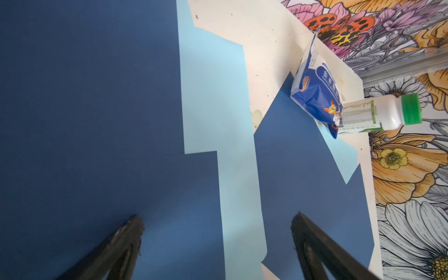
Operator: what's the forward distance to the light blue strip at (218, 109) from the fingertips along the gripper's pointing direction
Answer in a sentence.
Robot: The remaining forward travel before the fingers are even with the light blue strip at (218, 109) is 2.9in.
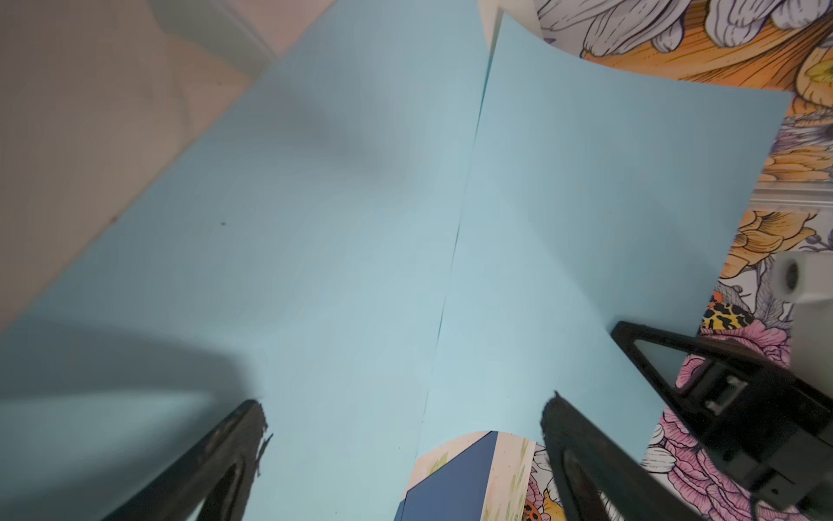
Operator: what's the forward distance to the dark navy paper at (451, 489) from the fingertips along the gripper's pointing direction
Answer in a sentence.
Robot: The remaining forward travel before the fingers are even with the dark navy paper at (451, 489) is 3.3in.
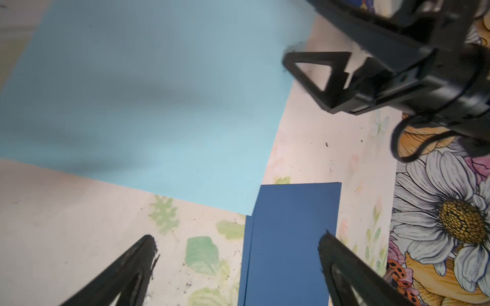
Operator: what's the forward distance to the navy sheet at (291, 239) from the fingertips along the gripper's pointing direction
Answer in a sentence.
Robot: The remaining forward travel before the fingers are even with the navy sheet at (291, 239) is 4.1in.
